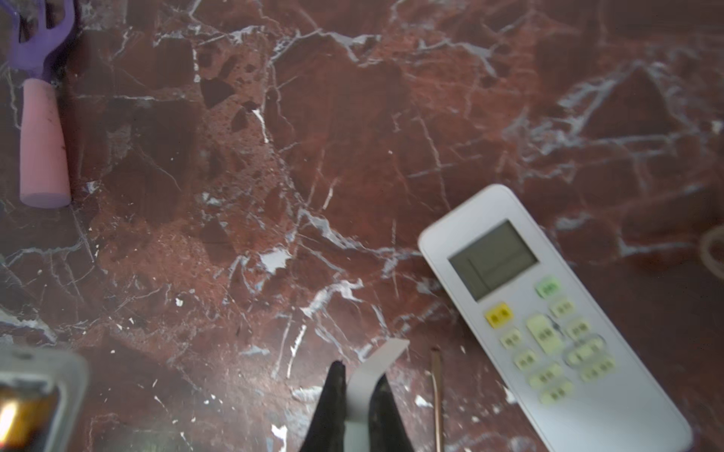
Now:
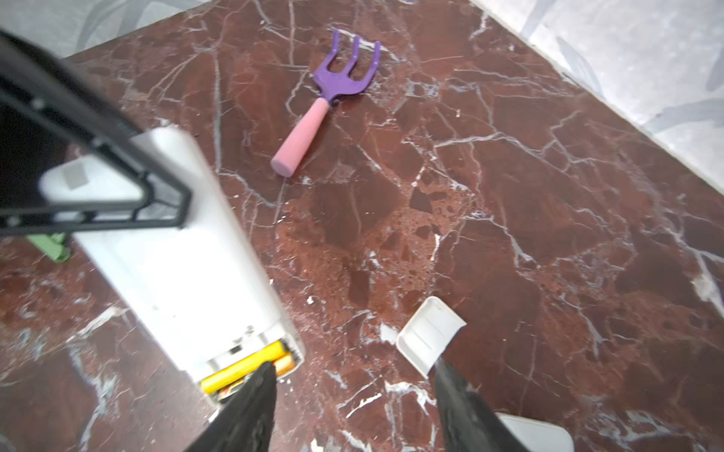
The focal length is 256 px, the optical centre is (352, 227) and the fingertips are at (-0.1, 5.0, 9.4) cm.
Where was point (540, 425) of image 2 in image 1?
[473, 200]
